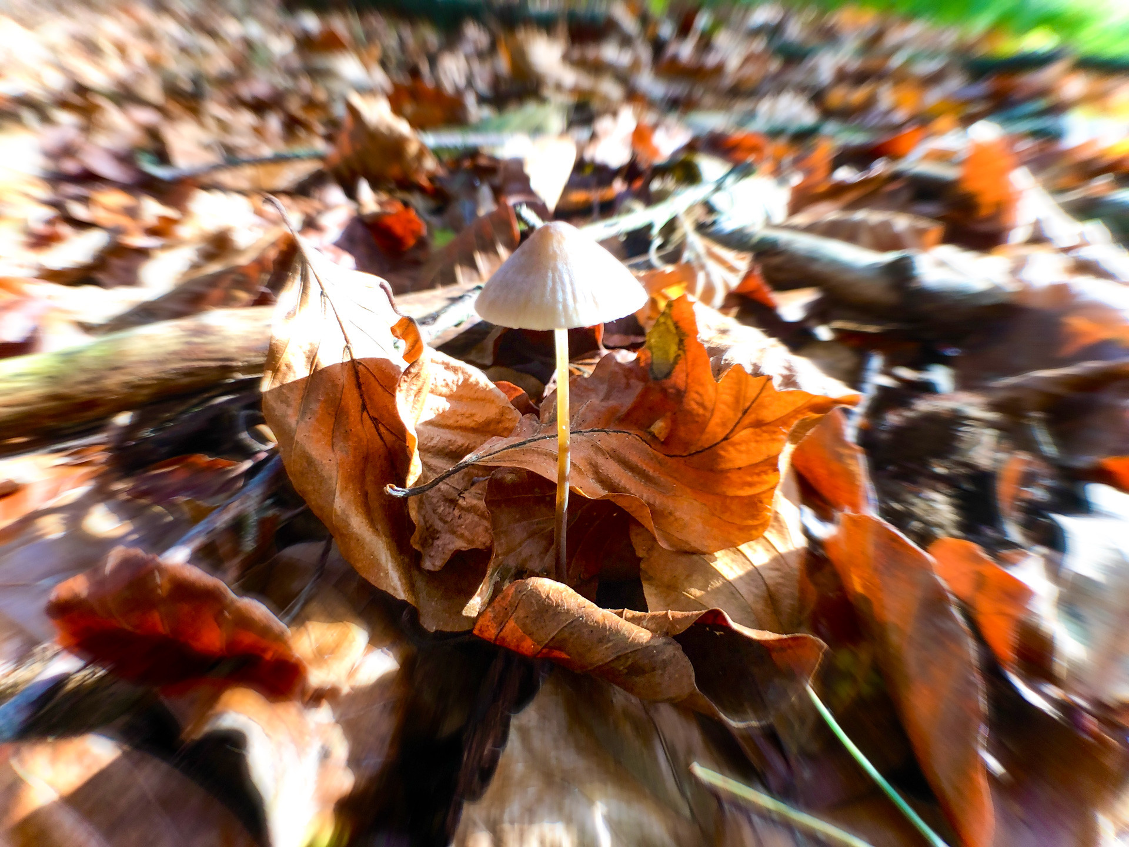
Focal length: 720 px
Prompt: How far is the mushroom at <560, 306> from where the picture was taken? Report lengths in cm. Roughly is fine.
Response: 11

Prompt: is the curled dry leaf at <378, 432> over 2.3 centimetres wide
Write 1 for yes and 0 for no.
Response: 1

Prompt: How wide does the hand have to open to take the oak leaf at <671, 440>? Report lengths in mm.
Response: 47

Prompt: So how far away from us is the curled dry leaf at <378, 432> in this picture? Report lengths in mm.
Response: 131

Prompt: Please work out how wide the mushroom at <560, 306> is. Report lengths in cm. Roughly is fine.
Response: 3

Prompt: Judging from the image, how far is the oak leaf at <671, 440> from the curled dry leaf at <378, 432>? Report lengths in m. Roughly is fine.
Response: 0.06

